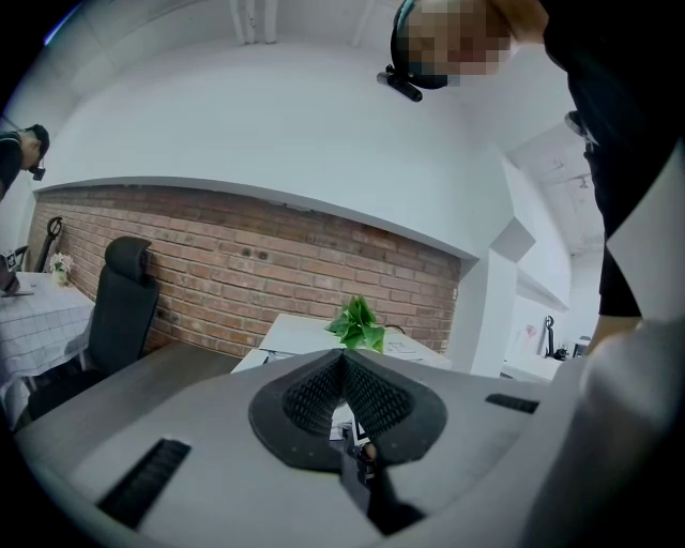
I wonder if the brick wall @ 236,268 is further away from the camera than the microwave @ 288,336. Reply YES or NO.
YES
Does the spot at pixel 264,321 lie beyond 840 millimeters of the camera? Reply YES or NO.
NO
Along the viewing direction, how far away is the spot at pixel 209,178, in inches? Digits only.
17.4
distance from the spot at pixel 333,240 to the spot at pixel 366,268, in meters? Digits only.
0.190
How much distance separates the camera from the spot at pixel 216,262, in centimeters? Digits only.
55.8
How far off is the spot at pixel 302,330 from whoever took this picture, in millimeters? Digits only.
397
